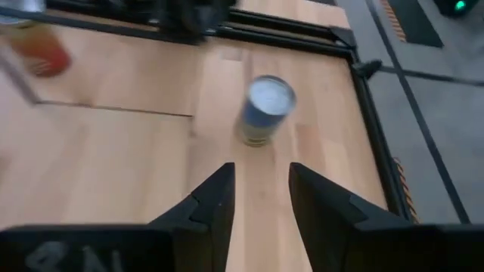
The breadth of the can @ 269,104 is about 0.06 m.
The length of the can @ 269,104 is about 0.11 m.
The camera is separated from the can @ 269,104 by 0.33 m.
